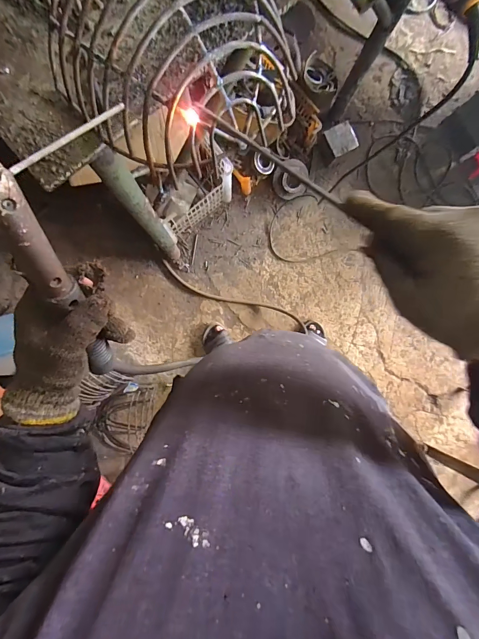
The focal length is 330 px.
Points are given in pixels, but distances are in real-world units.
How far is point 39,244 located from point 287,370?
226mm

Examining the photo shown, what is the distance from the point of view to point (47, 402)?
31.4cm

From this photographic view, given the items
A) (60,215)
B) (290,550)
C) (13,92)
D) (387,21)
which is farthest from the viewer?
(60,215)

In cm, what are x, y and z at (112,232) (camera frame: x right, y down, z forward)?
(-46.7, -32.1, 121.9)

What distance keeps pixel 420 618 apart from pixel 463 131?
1.53m

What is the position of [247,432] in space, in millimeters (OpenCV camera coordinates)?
(6, 82, 241)

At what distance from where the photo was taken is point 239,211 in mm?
1253

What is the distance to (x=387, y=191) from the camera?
1.27m

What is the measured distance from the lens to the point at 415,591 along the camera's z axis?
0.15 metres

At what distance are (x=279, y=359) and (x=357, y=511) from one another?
15.5 centimetres

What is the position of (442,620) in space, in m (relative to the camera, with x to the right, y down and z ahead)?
(0.086, 0.127, 0.140)

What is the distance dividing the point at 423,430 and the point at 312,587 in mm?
1354

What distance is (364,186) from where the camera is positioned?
4.090 feet

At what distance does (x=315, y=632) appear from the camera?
14.3cm

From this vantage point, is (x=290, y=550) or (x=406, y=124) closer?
(x=290, y=550)

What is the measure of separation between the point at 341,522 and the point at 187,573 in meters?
0.09

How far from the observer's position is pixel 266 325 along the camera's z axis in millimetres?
1276

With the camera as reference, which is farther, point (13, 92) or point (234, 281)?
point (234, 281)

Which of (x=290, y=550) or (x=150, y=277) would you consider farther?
(x=150, y=277)

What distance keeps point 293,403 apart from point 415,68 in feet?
4.96

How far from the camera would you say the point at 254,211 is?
4.121 ft

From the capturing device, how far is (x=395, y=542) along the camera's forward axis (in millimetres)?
168

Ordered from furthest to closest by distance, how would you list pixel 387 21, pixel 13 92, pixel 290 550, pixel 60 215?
1. pixel 60 215
2. pixel 387 21
3. pixel 13 92
4. pixel 290 550
